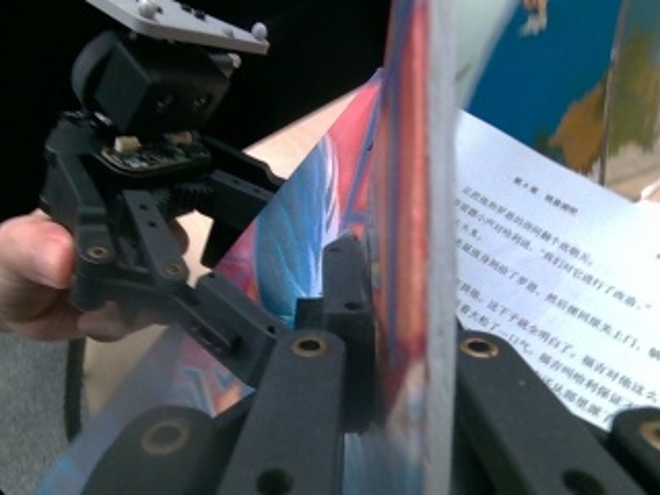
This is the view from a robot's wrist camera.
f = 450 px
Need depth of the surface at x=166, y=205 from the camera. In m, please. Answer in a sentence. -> I'd estimate 0.190 metres.
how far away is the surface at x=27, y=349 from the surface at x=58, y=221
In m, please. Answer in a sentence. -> I'd say 1.662 metres.
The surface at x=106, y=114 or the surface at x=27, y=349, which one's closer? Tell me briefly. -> the surface at x=106, y=114
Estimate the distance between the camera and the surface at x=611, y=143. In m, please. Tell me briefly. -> Approximately 0.298 metres.
